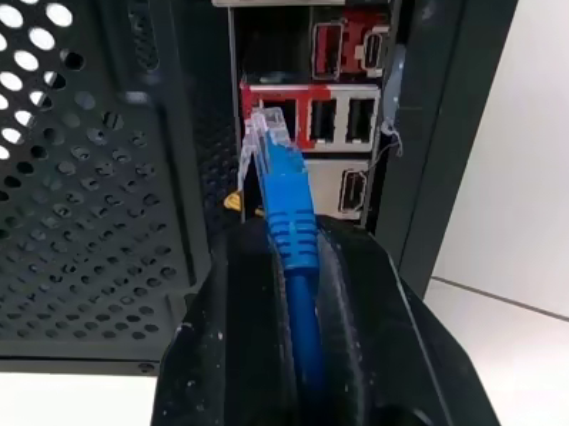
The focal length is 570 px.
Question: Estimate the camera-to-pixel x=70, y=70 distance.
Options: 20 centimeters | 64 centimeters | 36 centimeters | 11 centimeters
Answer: 11 centimeters

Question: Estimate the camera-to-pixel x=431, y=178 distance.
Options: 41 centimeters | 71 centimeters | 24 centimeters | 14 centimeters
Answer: 14 centimeters

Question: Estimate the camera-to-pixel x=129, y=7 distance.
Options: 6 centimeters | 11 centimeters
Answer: 11 centimeters

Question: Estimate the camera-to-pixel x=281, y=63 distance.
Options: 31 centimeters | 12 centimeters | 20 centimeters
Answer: 12 centimeters

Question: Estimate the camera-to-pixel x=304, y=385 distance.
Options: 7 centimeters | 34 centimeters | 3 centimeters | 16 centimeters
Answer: 7 centimeters

